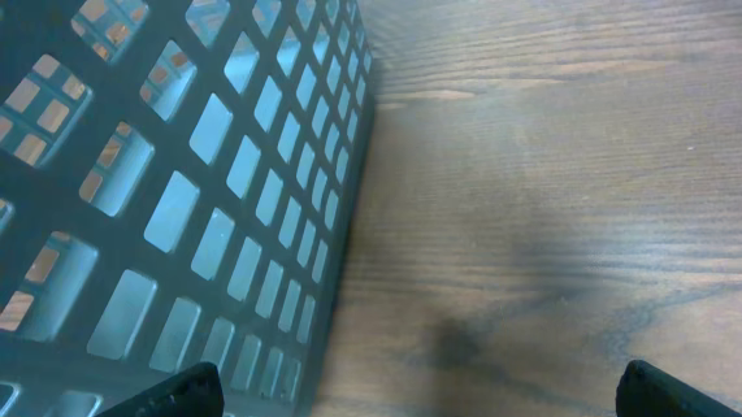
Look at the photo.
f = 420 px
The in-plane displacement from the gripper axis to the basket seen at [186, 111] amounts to 75 millimetres left and 48 millimetres up.
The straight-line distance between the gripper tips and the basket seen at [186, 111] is 113 millimetres.
